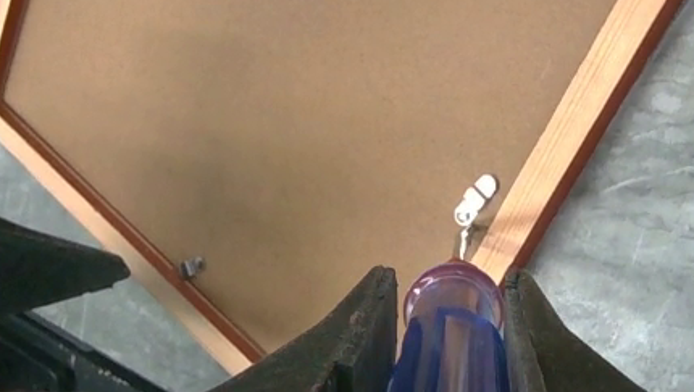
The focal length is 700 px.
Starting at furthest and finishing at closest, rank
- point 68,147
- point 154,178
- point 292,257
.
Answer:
point 68,147
point 154,178
point 292,257

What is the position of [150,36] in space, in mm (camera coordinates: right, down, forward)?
(-93, -78, 366)

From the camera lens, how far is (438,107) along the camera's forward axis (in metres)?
0.267

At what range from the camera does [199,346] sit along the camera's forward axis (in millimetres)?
381

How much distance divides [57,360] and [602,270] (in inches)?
13.51

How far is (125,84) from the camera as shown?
0.381 meters

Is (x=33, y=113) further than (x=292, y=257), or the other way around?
(x=33, y=113)

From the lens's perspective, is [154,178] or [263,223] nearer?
[263,223]

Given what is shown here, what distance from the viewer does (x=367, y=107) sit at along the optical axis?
0.287 m

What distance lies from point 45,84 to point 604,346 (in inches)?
13.19

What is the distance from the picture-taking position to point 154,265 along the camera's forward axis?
1.211 feet

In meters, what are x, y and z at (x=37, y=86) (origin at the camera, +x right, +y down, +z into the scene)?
(-0.170, -0.062, 0.430)

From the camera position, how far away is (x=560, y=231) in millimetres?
252

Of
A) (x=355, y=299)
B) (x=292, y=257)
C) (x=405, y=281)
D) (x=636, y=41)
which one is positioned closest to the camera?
(x=355, y=299)

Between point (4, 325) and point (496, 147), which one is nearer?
point (496, 147)

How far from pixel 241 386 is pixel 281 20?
0.245 m

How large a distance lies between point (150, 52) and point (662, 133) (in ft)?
0.823

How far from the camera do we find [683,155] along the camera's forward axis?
0.222m

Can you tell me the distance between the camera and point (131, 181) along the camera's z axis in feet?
1.265

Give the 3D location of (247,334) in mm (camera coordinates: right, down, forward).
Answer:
(-45, 65, 343)

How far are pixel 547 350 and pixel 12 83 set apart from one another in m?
0.422

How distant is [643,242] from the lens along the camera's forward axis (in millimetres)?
233

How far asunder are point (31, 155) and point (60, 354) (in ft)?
0.394
